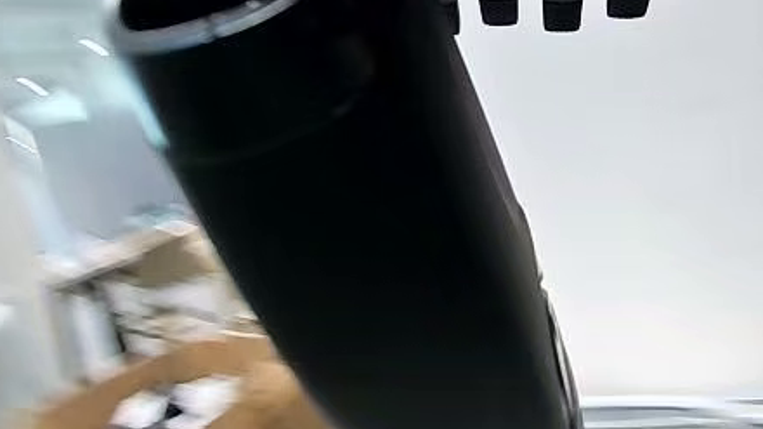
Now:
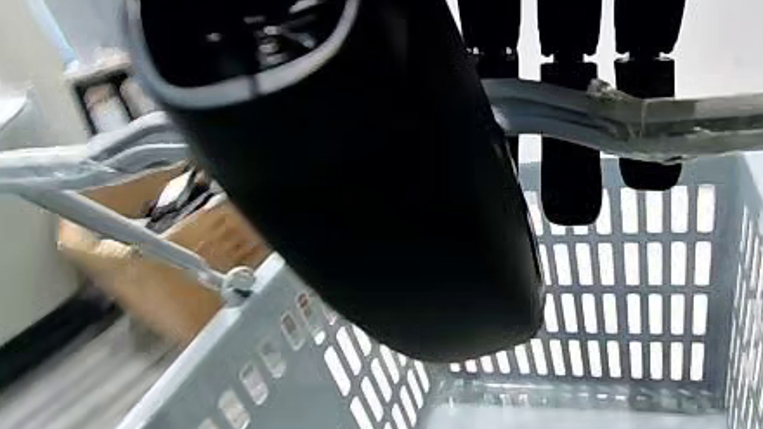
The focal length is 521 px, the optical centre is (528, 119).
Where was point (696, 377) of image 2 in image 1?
out of view
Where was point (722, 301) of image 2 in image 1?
out of view
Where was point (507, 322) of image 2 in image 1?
on the gripper
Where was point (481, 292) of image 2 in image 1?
on the gripper
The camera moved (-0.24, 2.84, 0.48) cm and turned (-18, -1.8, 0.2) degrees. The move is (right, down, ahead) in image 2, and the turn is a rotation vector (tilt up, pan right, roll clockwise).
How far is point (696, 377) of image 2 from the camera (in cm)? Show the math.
In image 1: out of view, so can't triangulate
Estimated depth ≈ 36.7 cm
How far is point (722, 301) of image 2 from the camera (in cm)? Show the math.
In image 1: out of view, so can't triangulate
Estimated depth ≈ 33.1 cm
